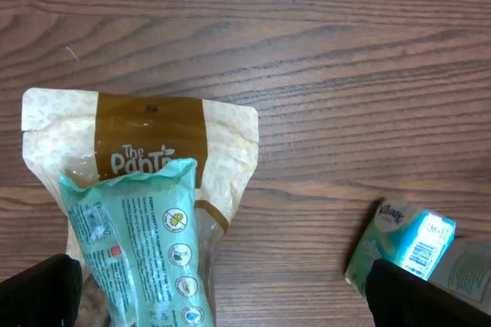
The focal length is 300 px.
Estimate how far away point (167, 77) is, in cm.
21.9
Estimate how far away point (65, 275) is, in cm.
9.1
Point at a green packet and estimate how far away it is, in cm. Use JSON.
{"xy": [131, 212], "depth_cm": 15.7}
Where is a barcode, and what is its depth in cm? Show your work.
Pixel: (419, 262)
Opposite edges: (411, 252), (432, 264)
Size in pixels = √((432 − 411)² + (264 − 252)²) = 24 px
True size ≈ 1.5 cm
Distance = focal length × true size ÷ size in pixels = 300 × 1.5 ÷ 24 = 18.8 cm
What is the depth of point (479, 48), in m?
0.237
